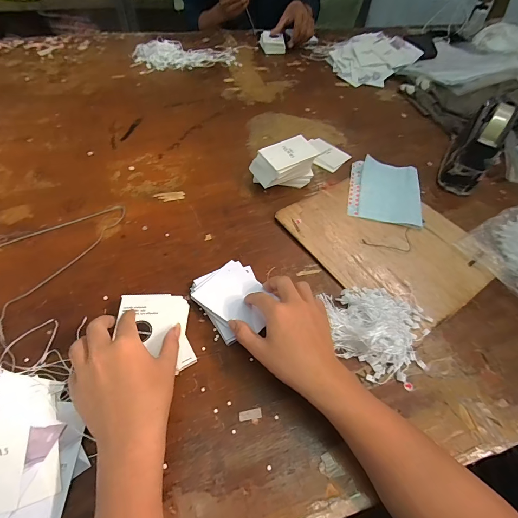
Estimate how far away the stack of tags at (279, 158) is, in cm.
56.8
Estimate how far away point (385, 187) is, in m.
0.578
